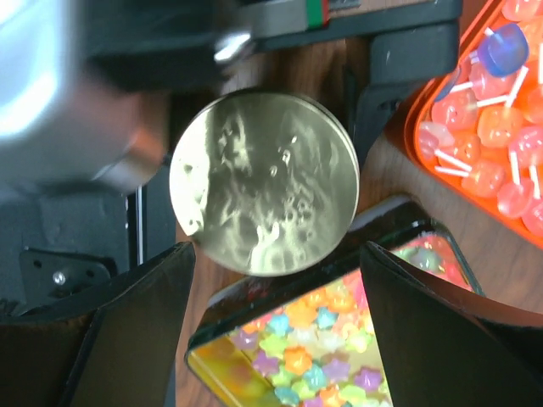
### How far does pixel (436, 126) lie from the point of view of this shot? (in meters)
From the viewpoint of this photo, pixel (436, 126) is 0.180 m away.

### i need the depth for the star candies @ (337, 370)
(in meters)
The camera is separated from the star candies @ (337, 370) by 0.251 m.

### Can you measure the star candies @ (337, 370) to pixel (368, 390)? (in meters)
Going straight from the star candies @ (337, 370) to pixel (368, 390) covers 0.031 m.

